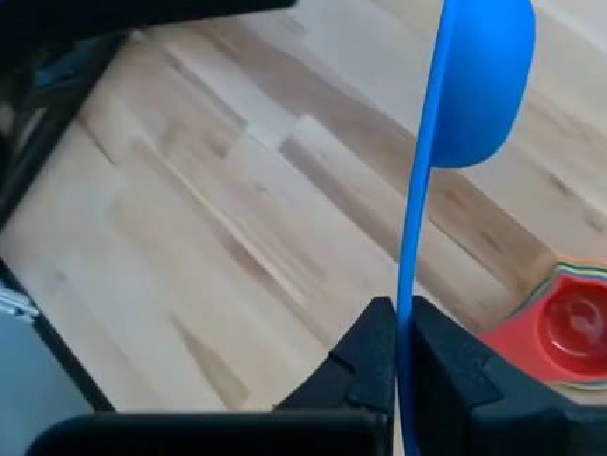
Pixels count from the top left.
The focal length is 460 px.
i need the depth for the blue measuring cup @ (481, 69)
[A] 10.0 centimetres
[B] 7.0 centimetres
A

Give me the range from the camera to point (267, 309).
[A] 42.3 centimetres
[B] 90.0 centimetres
A

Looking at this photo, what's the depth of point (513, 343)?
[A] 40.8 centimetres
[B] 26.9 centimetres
B

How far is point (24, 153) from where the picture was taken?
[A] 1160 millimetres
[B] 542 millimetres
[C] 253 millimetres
B

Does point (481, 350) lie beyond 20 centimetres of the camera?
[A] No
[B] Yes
A

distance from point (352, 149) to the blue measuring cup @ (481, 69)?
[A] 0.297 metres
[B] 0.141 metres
A

